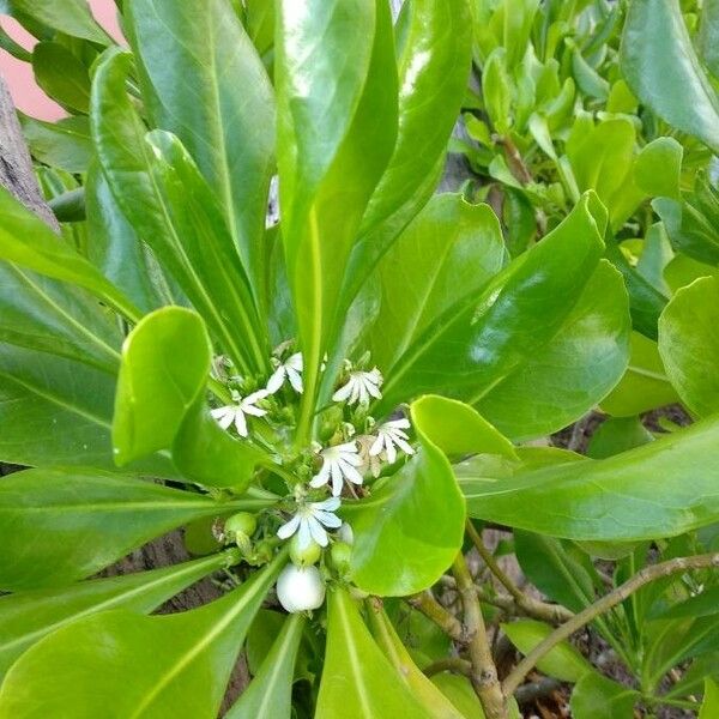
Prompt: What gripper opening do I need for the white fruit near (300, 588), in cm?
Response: 1.5

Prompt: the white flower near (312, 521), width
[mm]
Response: 20

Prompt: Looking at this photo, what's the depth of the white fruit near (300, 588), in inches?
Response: 14.6

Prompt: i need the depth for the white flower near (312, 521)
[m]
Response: 0.372

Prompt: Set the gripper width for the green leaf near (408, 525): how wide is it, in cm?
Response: 3.9

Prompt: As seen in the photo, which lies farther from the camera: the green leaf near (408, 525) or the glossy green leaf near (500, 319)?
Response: glossy green leaf

